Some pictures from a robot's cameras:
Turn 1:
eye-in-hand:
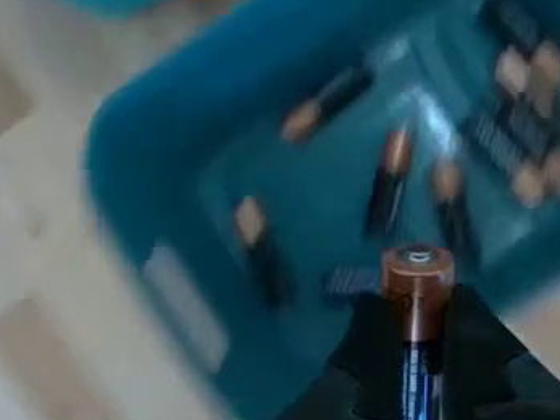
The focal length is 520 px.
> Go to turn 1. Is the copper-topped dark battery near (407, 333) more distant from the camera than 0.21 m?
no
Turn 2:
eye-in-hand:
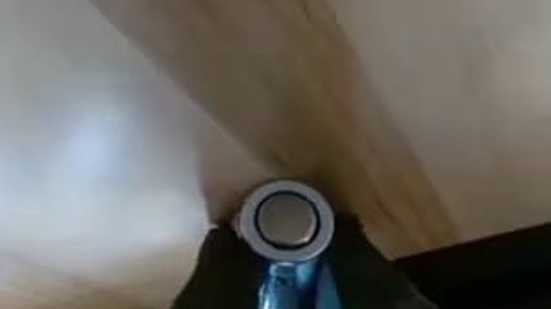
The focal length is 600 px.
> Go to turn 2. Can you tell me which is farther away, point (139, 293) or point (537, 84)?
point (139, 293)
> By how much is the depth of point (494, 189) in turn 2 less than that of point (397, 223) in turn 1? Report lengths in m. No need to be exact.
0.14 m
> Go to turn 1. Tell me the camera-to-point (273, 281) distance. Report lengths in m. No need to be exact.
approx. 0.24 m
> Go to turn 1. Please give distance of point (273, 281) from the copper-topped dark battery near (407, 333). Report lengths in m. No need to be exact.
approx. 0.15 m
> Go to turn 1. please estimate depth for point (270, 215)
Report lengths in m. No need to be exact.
approx. 0.25 m
